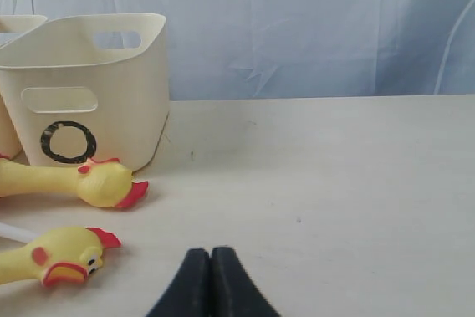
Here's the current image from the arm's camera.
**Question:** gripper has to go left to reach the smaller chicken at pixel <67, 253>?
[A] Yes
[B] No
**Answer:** A

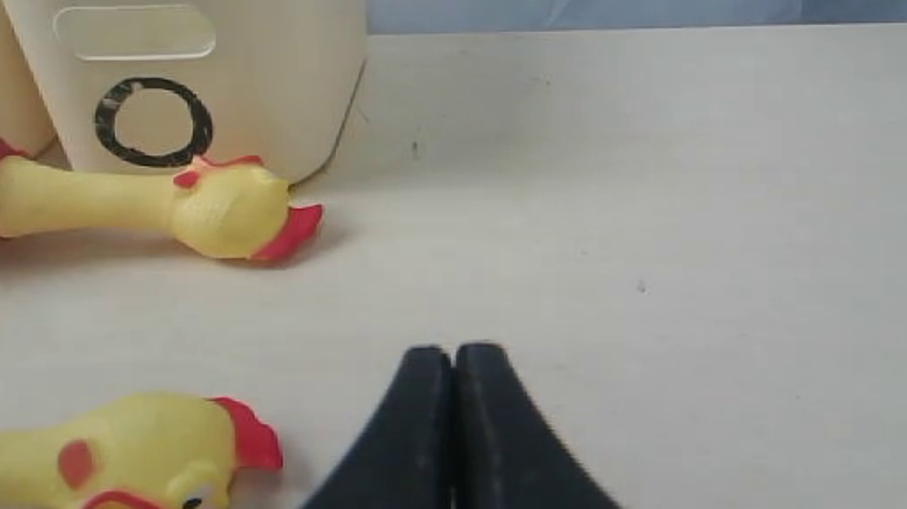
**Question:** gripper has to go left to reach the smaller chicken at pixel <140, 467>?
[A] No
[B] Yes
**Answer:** B

